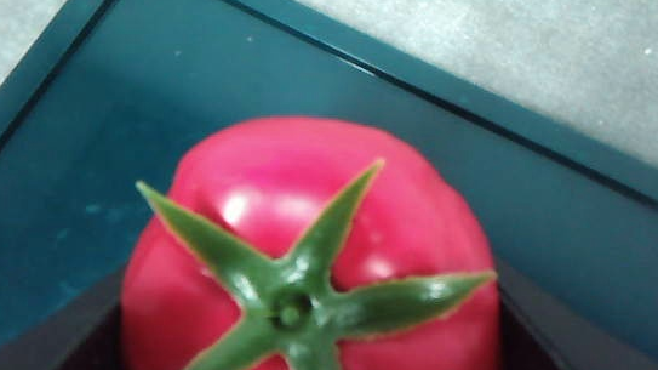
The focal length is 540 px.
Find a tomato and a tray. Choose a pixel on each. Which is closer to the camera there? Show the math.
Tomato: at (263, 178), depth ≈ 7.6 cm
Tray: at (169, 49), depth ≈ 19.3 cm
Depths: 7.6 < 19.3
Answer: tomato
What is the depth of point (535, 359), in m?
0.076
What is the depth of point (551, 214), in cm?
16.8
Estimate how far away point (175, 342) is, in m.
0.071
